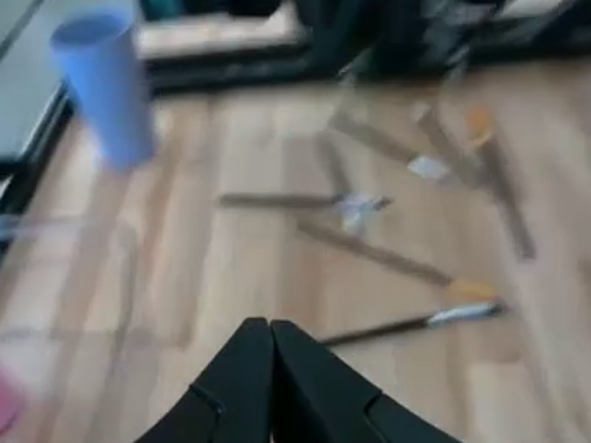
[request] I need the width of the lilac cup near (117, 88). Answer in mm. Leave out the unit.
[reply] 68
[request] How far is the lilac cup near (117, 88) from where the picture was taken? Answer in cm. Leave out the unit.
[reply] 49.0
